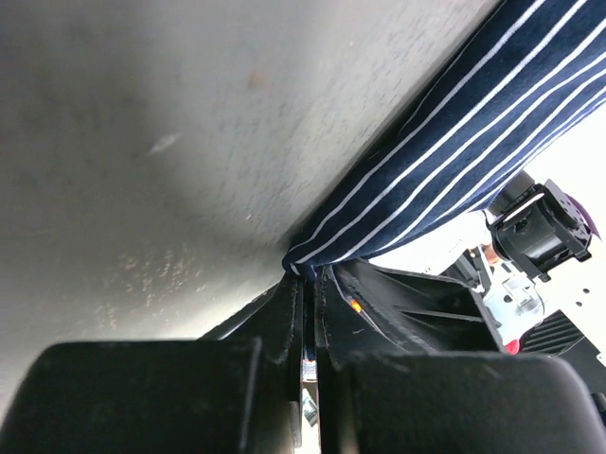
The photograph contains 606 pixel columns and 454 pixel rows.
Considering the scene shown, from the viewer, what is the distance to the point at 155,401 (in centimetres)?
3.1

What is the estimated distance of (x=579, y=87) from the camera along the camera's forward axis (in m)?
0.099

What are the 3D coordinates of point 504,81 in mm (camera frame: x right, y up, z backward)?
(47, 35, -88)

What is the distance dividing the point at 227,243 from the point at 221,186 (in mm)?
28

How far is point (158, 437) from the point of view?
0.029 meters

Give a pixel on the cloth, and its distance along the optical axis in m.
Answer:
[473,142], 0.104 m

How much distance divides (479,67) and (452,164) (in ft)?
0.096

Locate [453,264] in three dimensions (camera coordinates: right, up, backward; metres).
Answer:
(0.281, -0.071, -0.715)

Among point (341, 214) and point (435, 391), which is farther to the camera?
point (341, 214)

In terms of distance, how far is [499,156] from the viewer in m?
0.113

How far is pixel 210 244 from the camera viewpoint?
7.9cm

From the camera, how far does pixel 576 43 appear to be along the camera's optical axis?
84mm

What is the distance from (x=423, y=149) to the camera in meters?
0.102

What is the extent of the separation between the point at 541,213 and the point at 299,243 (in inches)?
15.21

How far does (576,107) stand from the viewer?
0.108 metres

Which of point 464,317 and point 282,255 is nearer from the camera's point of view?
point 282,255

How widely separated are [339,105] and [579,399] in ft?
0.174

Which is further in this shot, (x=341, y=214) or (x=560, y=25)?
(x=341, y=214)
